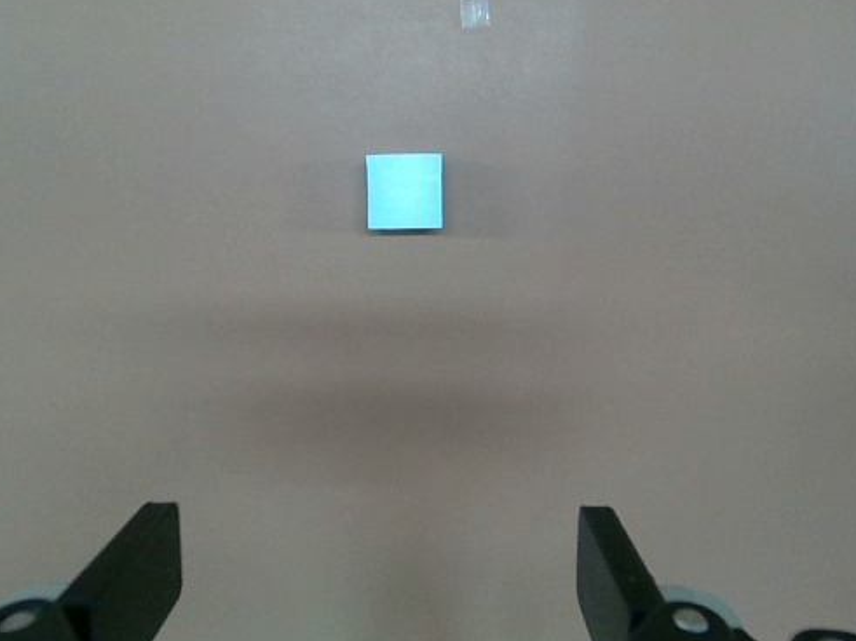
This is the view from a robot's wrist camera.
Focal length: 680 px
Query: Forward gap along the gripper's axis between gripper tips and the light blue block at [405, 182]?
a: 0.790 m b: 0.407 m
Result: b: 0.407 m
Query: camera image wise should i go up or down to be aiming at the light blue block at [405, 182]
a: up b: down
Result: a: up
